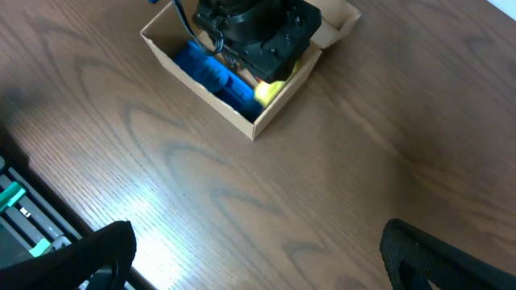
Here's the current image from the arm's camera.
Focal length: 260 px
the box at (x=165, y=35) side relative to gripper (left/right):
left
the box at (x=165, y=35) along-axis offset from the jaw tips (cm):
32.3
